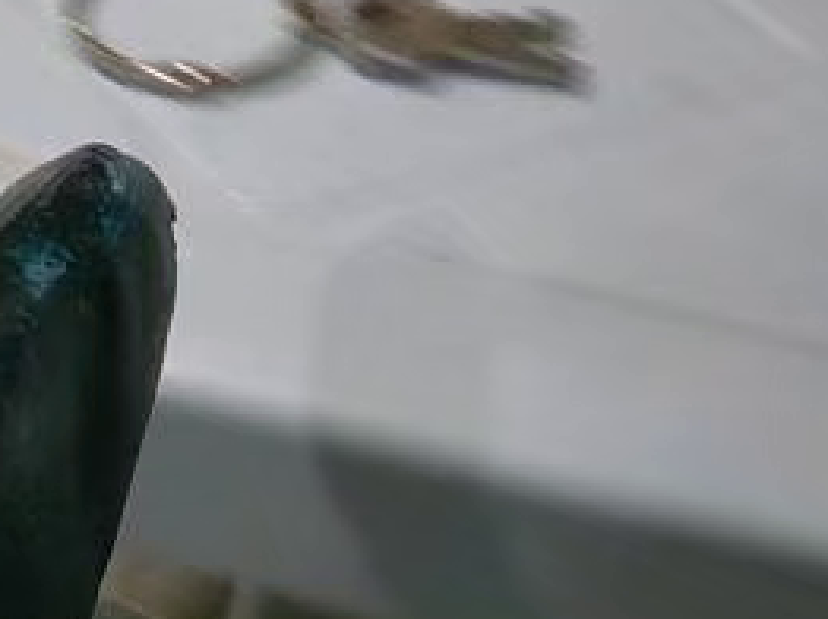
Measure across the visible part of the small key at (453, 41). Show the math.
True size: about 4.5 cm
Endpoints: (339, 22), (579, 62)
Size in pixels = sqrt((579 - 339)^2 + (62 - 22)^2) = 243 px
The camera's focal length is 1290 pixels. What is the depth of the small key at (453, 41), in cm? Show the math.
Depth = focal length * true size / size in pixels = 1290 * 4.5 / 243 = 23.9 cm
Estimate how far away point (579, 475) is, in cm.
17.0
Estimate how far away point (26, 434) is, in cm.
7.2
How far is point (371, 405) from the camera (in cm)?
17.4
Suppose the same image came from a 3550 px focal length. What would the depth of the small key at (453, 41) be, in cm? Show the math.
Depth = focal length * true size / size in pixels = 3550 * 4.5 / 243 = 65.7 cm
